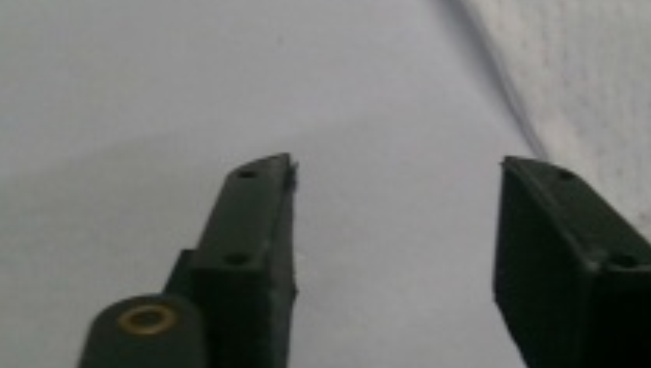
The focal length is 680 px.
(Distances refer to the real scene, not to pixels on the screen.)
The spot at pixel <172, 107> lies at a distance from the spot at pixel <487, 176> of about 7.7cm.
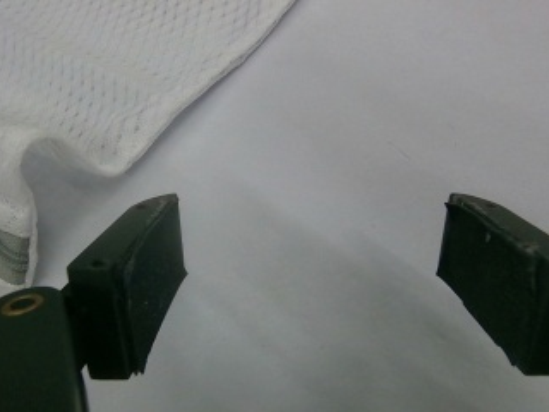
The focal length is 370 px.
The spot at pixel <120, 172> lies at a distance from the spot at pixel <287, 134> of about 6.6cm.
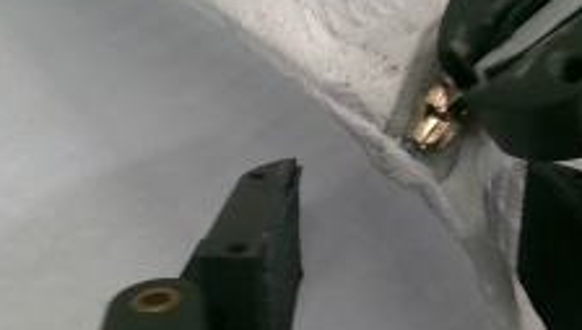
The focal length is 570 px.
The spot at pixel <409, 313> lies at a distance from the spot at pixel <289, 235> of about 4.9cm.
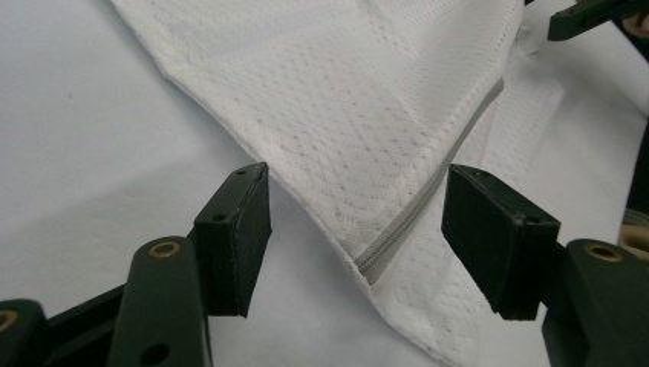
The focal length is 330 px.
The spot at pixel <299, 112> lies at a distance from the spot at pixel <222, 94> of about 3.5cm.
